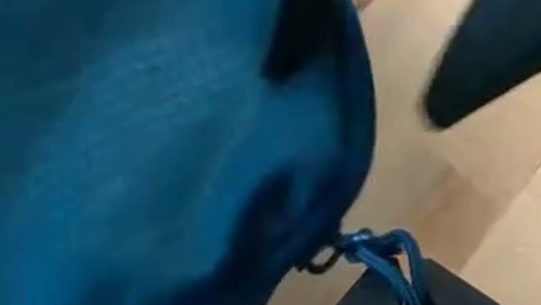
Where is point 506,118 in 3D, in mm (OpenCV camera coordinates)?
(91, -14, 200)

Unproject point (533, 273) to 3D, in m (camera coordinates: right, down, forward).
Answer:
(0.095, 0.044, 0.183)

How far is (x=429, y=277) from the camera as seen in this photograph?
0.290 feet

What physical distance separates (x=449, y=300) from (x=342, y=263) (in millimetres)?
112

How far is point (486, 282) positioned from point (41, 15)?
179 mm

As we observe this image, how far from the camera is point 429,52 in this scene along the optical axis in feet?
0.68

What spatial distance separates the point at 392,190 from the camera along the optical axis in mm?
194

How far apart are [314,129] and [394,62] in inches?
4.20

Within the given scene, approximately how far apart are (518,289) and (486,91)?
0.10 m

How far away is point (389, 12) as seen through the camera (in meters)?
0.21

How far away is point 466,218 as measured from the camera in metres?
0.19

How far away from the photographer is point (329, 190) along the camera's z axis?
0.360 ft

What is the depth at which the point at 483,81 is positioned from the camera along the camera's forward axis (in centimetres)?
11.8

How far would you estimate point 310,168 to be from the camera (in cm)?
10.9

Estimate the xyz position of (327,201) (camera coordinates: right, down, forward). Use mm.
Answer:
(12, 10, 110)

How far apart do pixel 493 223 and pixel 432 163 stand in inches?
1.24

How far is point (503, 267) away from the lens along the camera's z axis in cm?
18.4

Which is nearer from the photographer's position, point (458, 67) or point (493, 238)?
point (458, 67)
